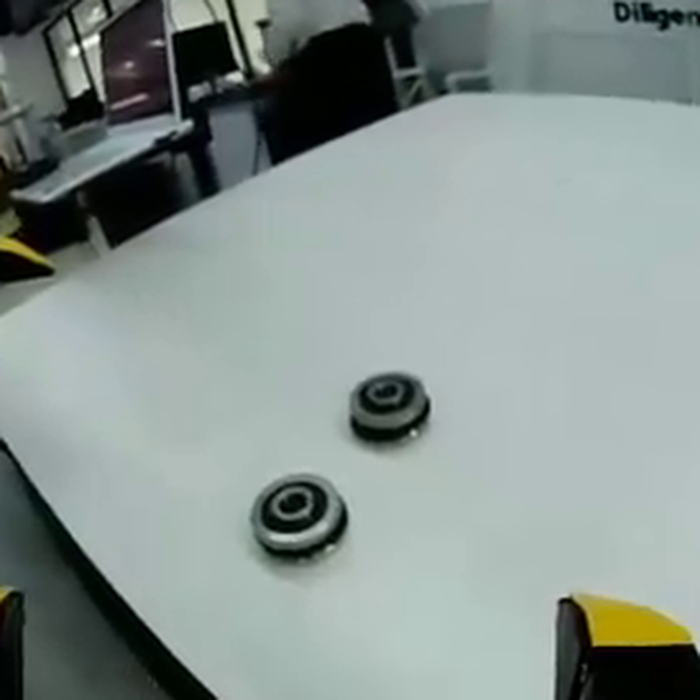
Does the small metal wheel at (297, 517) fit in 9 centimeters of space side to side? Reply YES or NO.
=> YES.
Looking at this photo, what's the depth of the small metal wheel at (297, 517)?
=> 22.5 centimeters.
